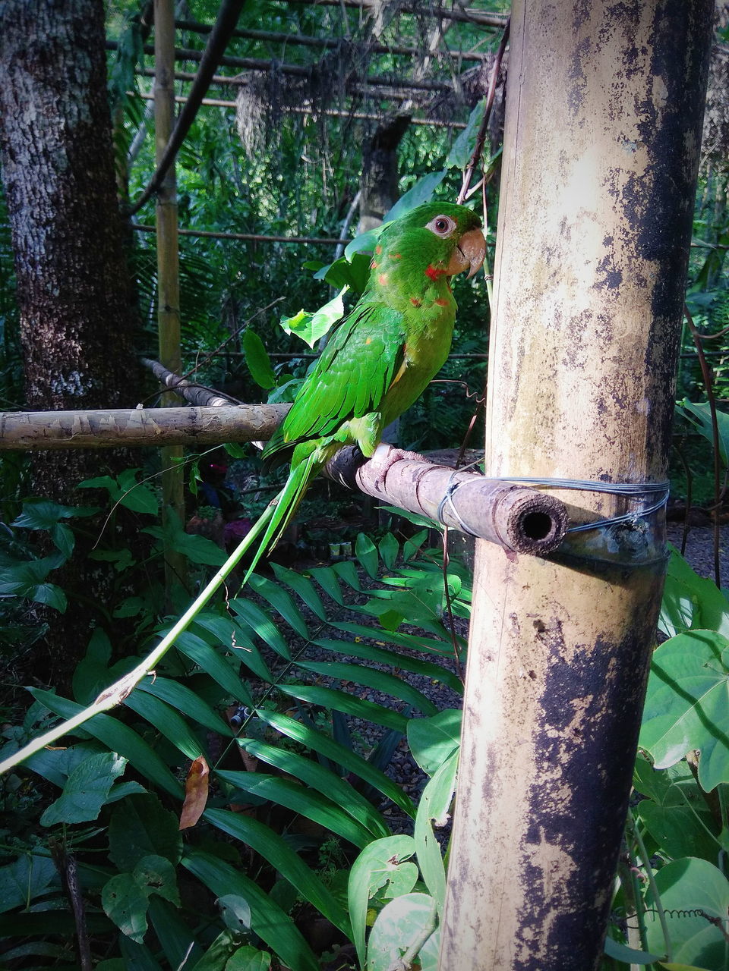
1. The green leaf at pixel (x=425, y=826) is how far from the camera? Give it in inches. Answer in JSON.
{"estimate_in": 22.6}
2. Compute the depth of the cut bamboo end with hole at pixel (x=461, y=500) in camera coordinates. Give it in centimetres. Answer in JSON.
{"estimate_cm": 46.4}
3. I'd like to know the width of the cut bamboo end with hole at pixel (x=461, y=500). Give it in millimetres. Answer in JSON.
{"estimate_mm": 35}
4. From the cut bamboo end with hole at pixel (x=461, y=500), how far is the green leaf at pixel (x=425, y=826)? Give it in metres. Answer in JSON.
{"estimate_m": 0.280}
